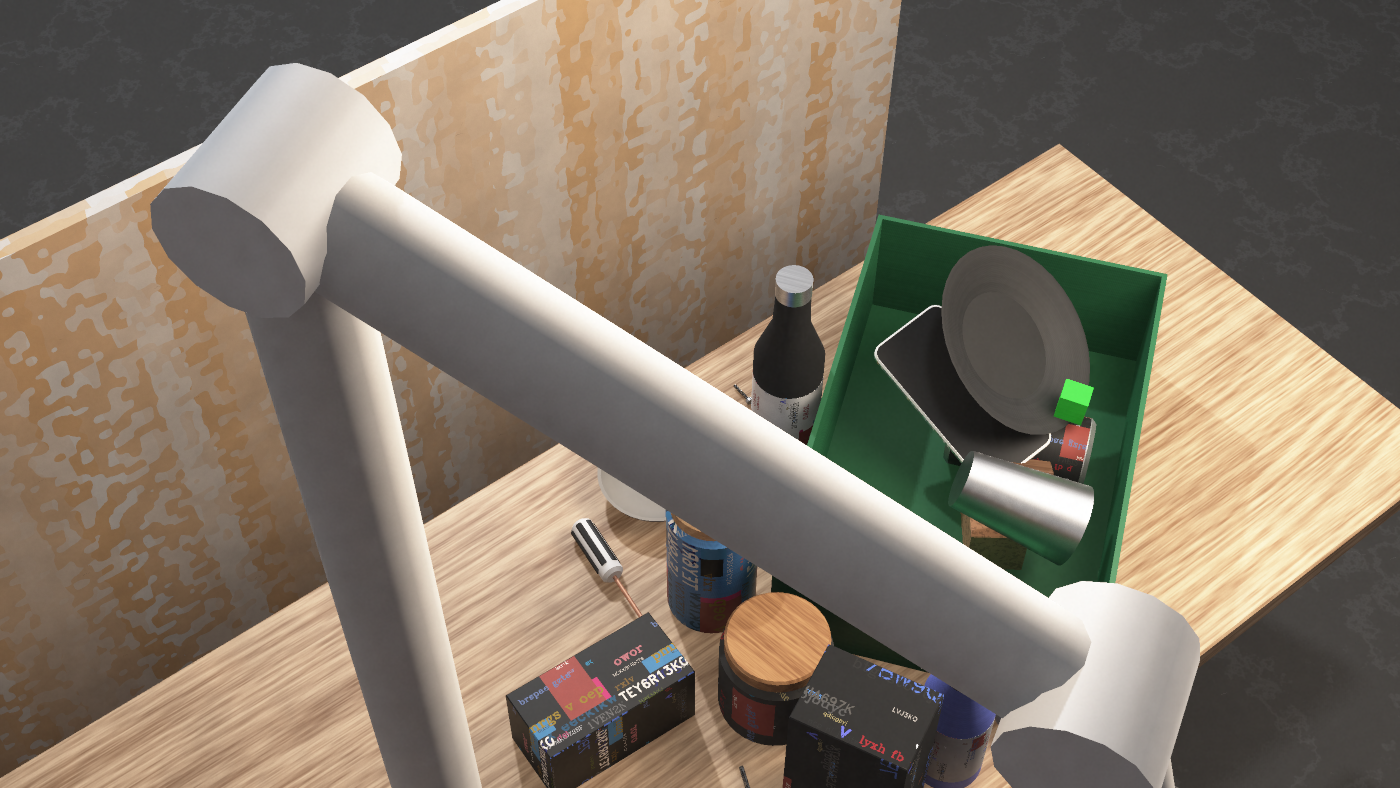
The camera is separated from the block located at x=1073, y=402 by 1.54 m.
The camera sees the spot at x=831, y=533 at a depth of 0.74 m.
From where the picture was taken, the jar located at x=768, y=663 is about 1.39 m away.
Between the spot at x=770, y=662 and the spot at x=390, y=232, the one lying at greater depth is the spot at x=770, y=662.
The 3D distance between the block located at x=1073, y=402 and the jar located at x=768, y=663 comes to 0.36 m.
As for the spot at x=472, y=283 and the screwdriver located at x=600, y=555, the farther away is the screwdriver located at x=600, y=555.
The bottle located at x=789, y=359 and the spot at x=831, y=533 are 0.76 m apart.
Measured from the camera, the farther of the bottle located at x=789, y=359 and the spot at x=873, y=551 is the bottle located at x=789, y=359.
